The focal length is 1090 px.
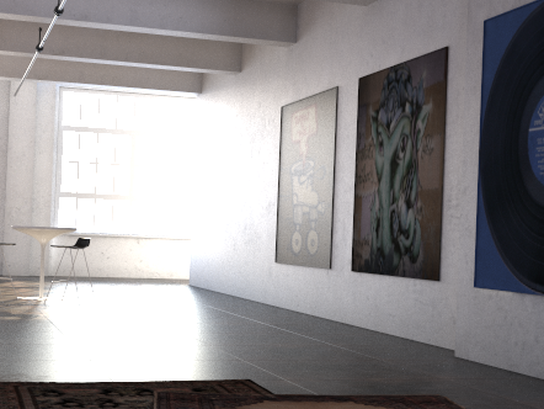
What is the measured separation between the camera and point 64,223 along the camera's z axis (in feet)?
72.6

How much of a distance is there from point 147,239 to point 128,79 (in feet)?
13.7

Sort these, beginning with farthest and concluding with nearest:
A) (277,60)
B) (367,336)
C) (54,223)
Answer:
1. (54,223)
2. (277,60)
3. (367,336)

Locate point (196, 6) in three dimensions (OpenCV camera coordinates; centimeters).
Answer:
(-95, -250, 1395)

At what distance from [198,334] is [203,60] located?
25.1 ft

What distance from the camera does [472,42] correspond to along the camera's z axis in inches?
347

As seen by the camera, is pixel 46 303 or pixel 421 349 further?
pixel 46 303

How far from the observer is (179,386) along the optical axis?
647 cm

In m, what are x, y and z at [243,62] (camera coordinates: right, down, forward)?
(-0.44, -2.20, 16.99)

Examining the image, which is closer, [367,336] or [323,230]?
[367,336]

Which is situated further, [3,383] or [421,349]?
[421,349]

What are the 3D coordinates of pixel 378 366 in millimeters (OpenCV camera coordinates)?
(782, 1187, 7936)

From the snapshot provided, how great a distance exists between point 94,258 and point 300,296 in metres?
9.40

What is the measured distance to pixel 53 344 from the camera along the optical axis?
8.79 meters

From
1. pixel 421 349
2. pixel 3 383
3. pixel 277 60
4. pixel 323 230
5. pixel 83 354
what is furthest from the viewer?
pixel 277 60

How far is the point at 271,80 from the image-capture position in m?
15.4

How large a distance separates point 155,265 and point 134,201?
1.37 m

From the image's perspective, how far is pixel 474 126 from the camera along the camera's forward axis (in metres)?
8.69

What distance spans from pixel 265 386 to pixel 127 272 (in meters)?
15.9

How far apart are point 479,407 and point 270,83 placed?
986cm

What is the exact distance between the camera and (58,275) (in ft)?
72.0

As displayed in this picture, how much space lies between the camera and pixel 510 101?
8.11 m

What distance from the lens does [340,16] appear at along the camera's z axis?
12.7 m
